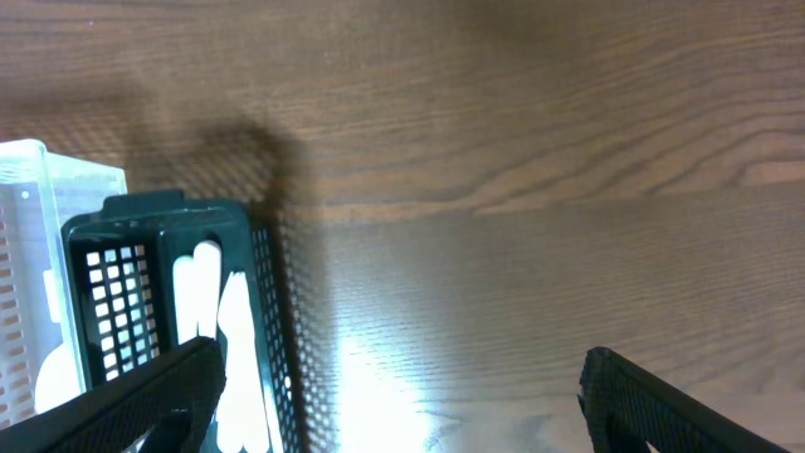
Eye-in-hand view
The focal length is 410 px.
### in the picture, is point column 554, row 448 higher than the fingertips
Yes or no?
No.

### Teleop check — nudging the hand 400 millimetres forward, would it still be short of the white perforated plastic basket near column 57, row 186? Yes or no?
No

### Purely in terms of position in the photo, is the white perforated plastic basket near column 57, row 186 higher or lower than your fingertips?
The white perforated plastic basket near column 57, row 186 is higher in the photo.

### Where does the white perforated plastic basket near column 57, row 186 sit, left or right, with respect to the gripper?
My answer: left.

